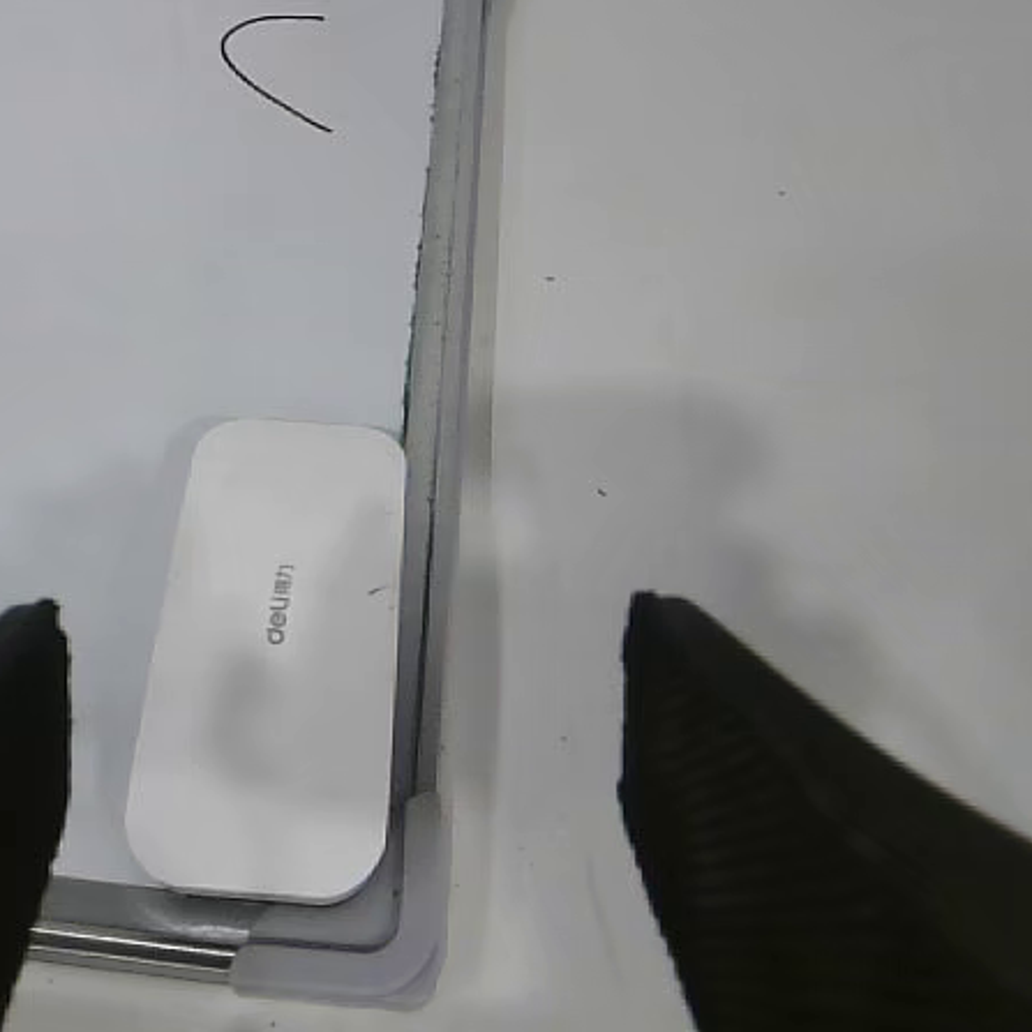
The estimated distance from the eraser at (266, 693) to the table at (811, 271) is 10.6 in.
The distance between the camera and the blackboard at (439, 271) comes out to 16.0 in.
In reality, the eraser at (266, 693) is 2.4 in wide.
Between the eraser at (266, 693) and the table at (811, 271), the one lying at greater depth is the table.
